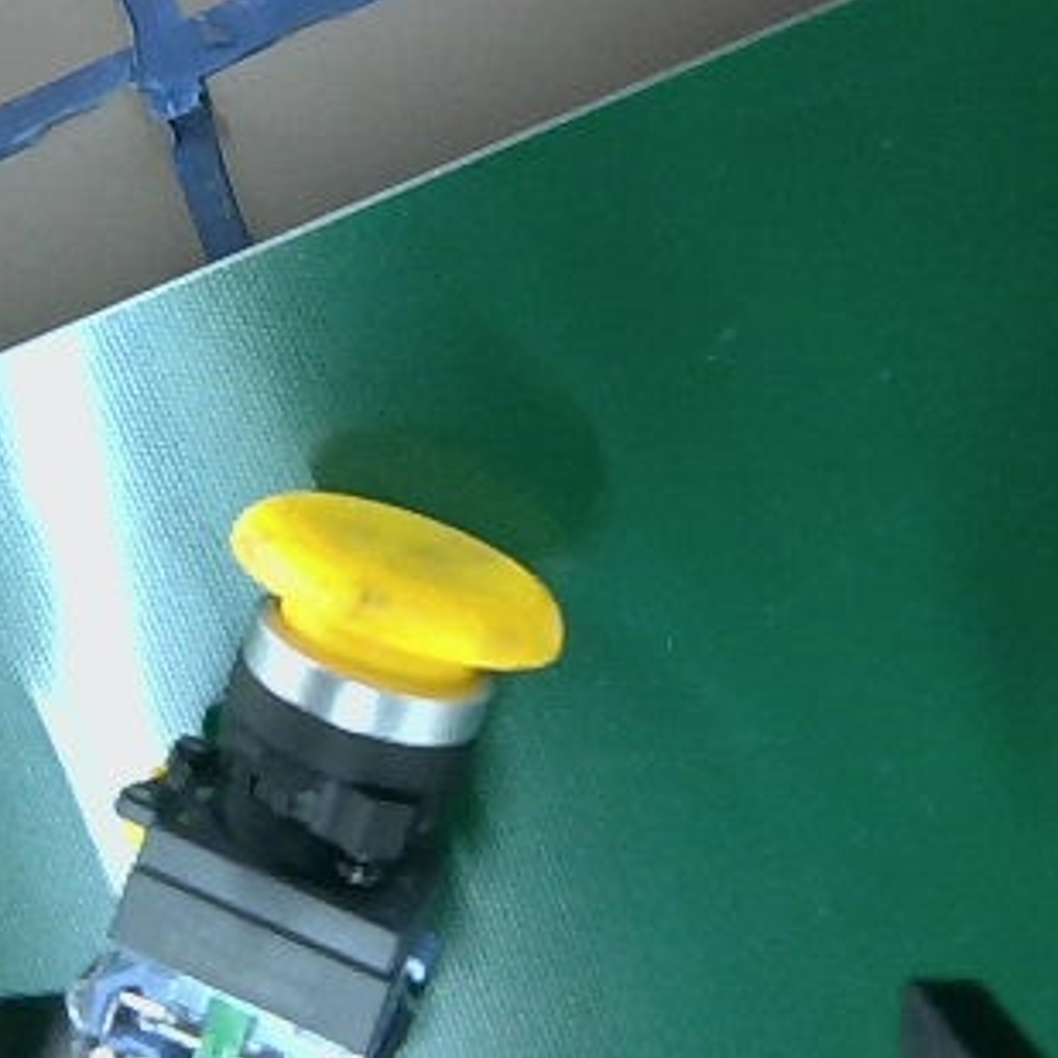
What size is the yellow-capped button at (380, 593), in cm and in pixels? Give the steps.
Actual span ≈ 4.2 cm
Opposite edges: (231, 544), (560, 653)
Span in pixels = √((560 − 231)² + (653 − 544)²) = 347 px
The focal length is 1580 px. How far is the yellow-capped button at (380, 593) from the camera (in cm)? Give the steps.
Distance from the camera = focal length × actual span / span in pixels = 1580 × 4.2 / 347 = 19.1 cm
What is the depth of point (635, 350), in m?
0.19
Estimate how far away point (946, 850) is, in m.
0.18
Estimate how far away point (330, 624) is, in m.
0.18
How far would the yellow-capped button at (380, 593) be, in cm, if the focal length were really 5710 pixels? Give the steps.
Distance from the camera = focal length × actual span / span in pixels = 5710 × 4.2 / 347 = 69.1 cm
